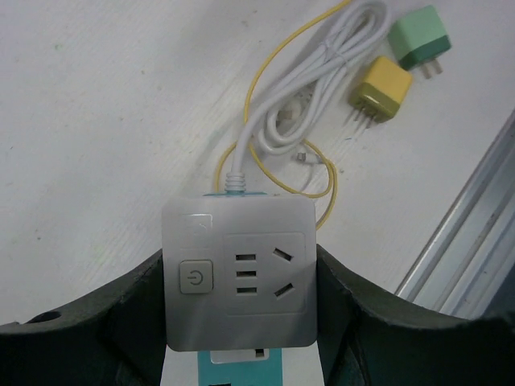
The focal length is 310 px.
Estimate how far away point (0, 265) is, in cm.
24.9
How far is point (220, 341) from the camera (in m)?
0.119
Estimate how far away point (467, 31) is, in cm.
31.9
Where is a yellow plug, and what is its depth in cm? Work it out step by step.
Location: (378, 96)
Edge pixels: (360, 81), (398, 107)
Size in pixels = √((398 − 360)² + (107 − 81)²) = 46 px
True size ≈ 4.2 cm
Depth = focal length × true size / size in pixels = 310 × 4.2 / 46 = 28.3 cm
